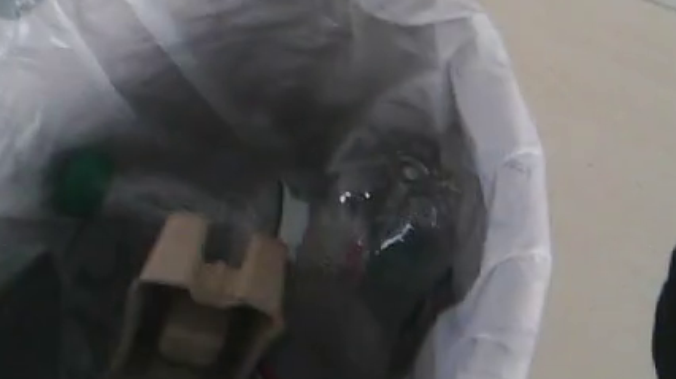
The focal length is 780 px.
> From the camera's view, is the claim 'the wastebasket is not left of the green cap at pixel x=84, y=179' mistaken?
no
> Starting at the wastebasket and applying the offset to the green cap at pixel x=84, y=179 twice, on which side of the green cap at pixel x=84, y=179 do you land, left or right?
left
